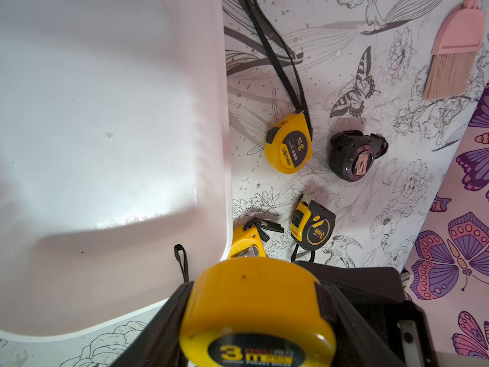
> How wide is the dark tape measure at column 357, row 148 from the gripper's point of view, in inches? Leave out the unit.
2.4
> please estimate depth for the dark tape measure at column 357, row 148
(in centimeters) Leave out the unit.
25.6
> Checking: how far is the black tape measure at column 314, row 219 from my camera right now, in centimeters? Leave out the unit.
26.9
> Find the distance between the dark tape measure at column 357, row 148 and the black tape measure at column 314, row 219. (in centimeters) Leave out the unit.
10.0
